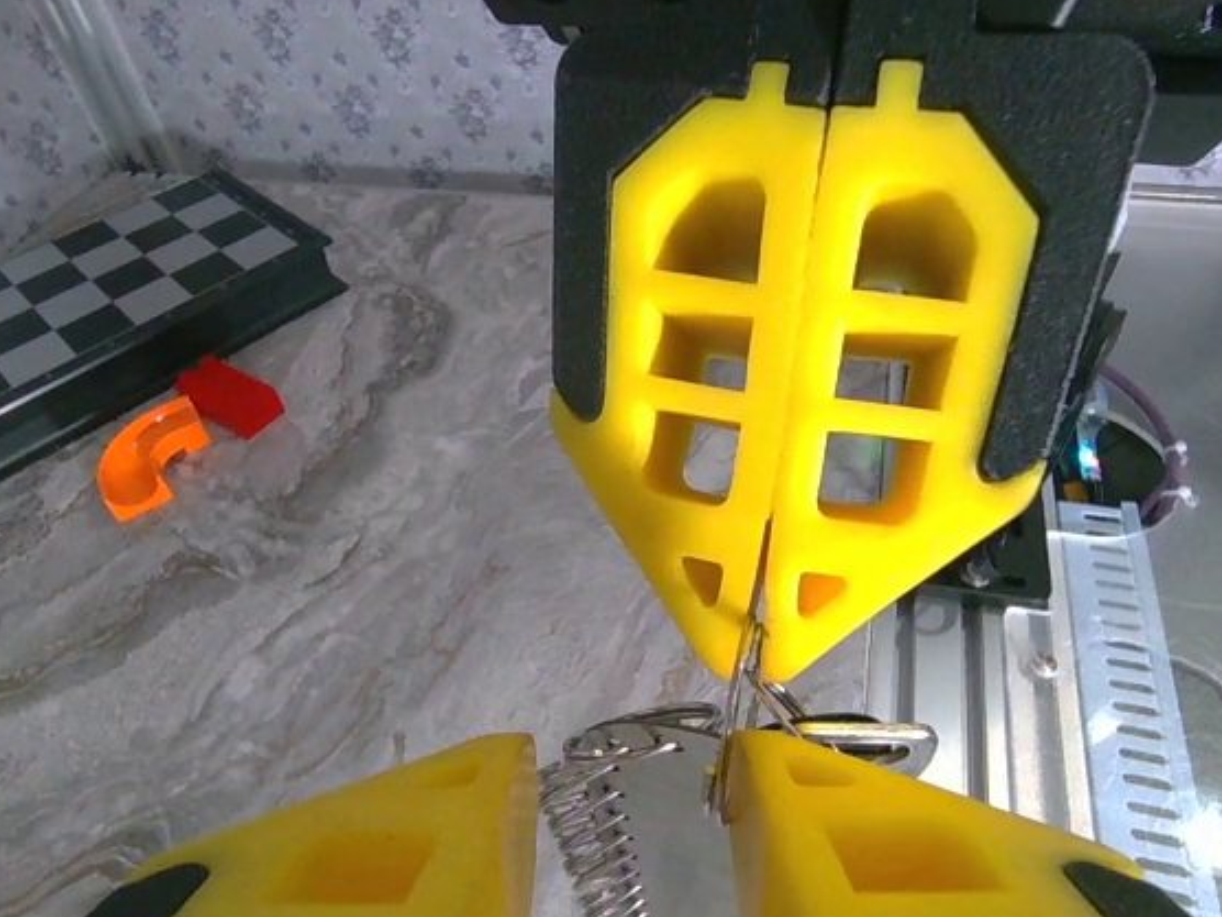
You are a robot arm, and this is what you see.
the red block est. width = 35 mm
camera depth of the red block = 529 mm
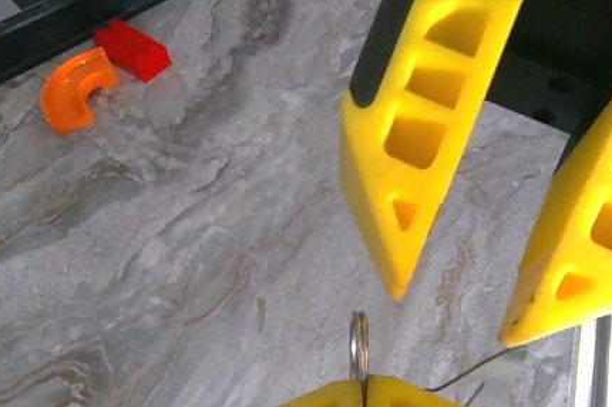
the small red block est. width = 36 mm
camera depth of the small red block = 473 mm
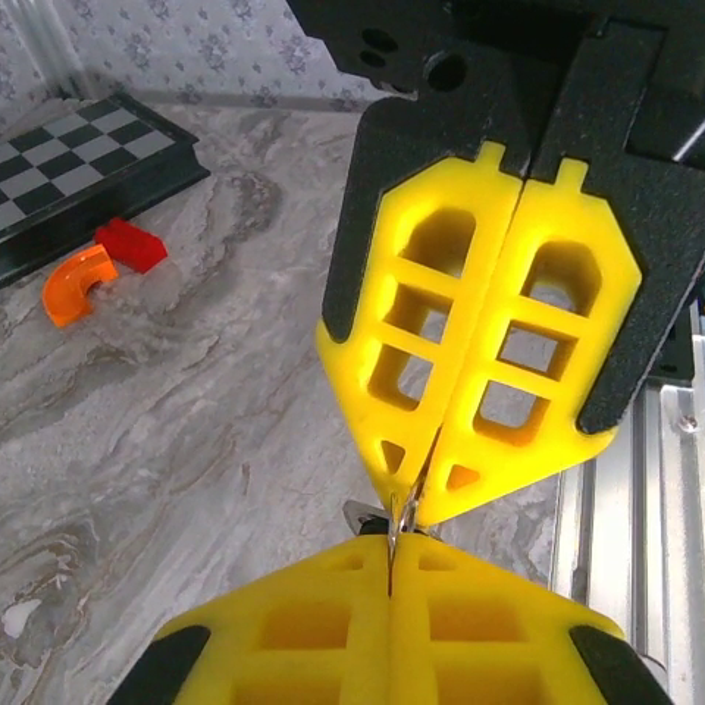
camera depth of the chessboard = 533 mm
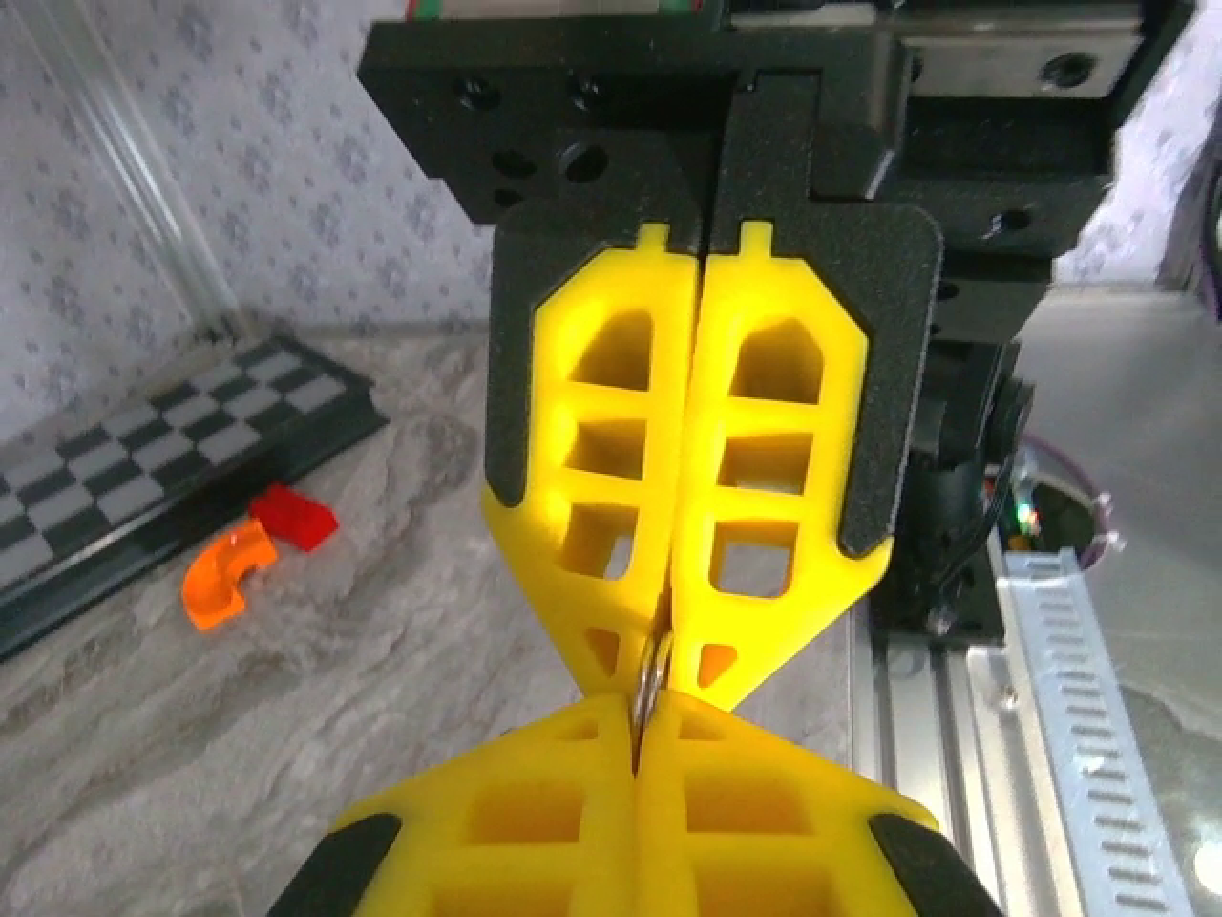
camera depth of the red block = 544 mm
